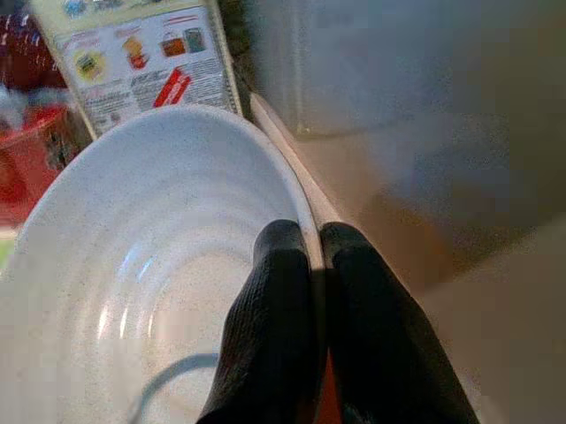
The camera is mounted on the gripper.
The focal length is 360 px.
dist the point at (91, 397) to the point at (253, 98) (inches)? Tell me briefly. I'd say 12.2 inches.
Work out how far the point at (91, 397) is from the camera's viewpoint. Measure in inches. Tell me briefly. The depth is 6.0 inches.
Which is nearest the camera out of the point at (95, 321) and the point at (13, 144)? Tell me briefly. The point at (95, 321) is the nearer one.
